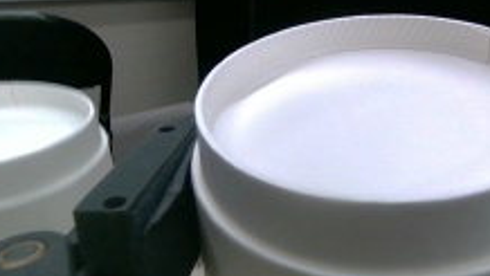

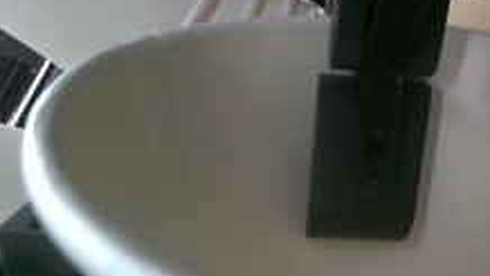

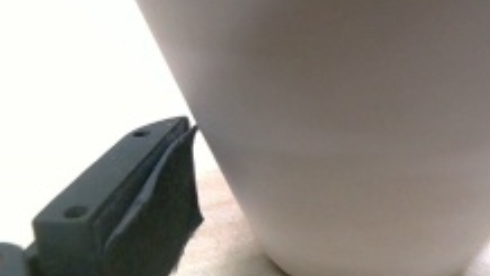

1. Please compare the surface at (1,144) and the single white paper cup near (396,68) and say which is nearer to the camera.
The single white paper cup near (396,68) sits closer.
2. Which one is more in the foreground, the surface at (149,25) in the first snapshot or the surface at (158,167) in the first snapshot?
The surface at (158,167) in the first snapshot is nearer the lens.
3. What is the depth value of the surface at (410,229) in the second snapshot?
About 3.9 inches.
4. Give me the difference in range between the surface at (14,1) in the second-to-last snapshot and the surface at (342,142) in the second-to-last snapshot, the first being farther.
The surface at (14,1) in the second-to-last snapshot sits 4.1 inches further back.
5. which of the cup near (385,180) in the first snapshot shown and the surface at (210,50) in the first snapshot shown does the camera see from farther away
Farther: the surface at (210,50) in the first snapshot shown
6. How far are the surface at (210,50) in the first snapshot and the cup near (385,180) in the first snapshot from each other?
59.4 inches
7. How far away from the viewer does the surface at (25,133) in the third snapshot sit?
About 6.1 inches.
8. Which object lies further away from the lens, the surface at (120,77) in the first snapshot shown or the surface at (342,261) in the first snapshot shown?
The surface at (120,77) in the first snapshot shown is the more distant one.
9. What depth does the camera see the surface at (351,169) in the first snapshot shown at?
3.0 inches, roughly.
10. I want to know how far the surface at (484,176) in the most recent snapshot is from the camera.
Close to 2.3 inches.
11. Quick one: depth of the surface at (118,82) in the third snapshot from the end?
It's about 70.8 inches away.
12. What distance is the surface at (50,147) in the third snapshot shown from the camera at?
Roughly 6.0 inches from the viewpoint.
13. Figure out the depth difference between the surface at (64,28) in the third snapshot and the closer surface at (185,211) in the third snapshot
It's 3.6 inches farther away.
